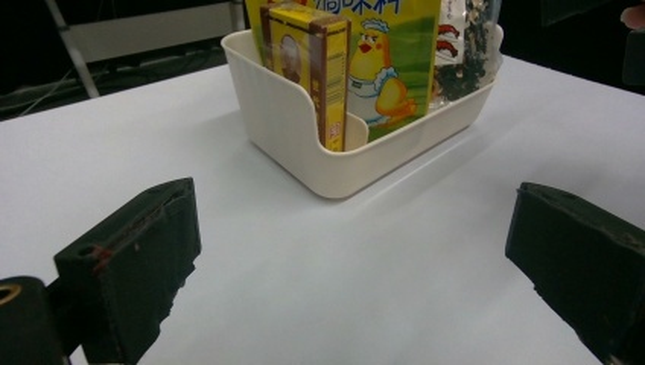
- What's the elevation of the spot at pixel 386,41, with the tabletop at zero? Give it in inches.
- Its height is 4.1 inches.
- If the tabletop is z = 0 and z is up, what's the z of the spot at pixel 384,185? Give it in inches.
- Its height is 0.0 inches.
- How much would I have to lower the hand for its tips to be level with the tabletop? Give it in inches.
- The drop is 3.8 inches.
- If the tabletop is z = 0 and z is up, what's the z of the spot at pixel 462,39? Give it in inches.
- It's 3.4 inches up.
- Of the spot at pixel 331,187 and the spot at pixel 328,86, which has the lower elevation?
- The spot at pixel 331,187 is lower.
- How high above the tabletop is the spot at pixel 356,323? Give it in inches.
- Its height is 0.0 inches.
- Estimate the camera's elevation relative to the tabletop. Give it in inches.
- The camera is at 7.0 inches.
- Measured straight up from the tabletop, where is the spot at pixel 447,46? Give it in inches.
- Its height is 3.1 inches.
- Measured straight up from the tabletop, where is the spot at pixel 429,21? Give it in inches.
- It's 4.7 inches up.
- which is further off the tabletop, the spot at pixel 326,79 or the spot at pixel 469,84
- It's the spot at pixel 326,79.
